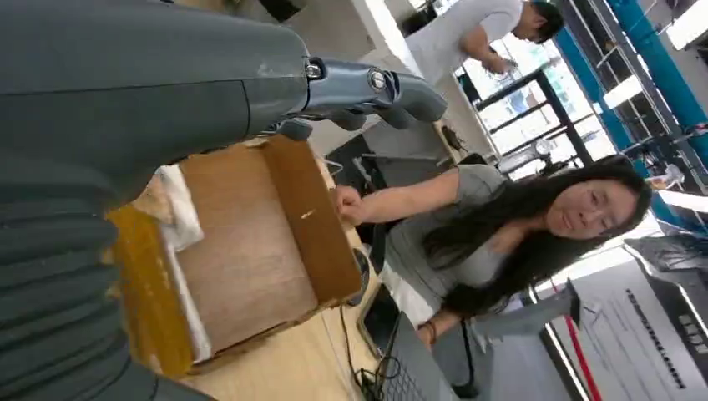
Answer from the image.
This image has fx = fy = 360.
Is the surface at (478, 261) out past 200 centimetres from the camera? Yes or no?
No
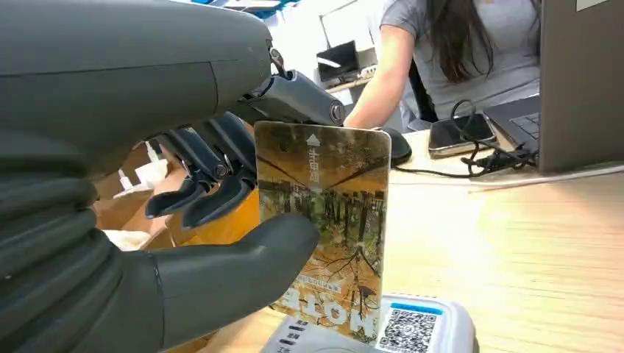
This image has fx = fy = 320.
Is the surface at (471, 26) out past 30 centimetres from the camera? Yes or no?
Yes
